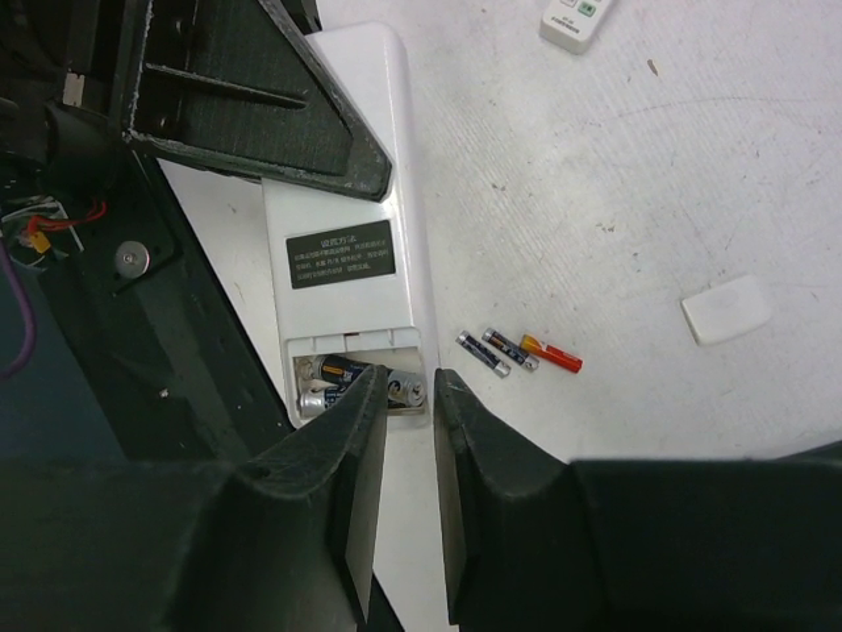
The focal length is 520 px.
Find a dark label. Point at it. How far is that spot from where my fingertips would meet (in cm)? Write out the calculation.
Where the fingertips would meet: pixel (408, 379), depth ≈ 14.9 cm
Dark label: pixel (349, 253), depth ≈ 16.4 cm
Ahead = object depth - fingertip depth = 16.4 - 14.9 = 1.5 cm
Right of the fingertips ≈ -1.9 cm
Down from the fingertips ≈ -3.8 cm
Distance = √(ahead² + right² + down²) = √(1.5² + (-1.9)² + (-3.8)²) = 4.5 cm
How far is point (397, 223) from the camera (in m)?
0.160
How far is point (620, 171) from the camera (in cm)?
35.2
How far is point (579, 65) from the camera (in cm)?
35.6
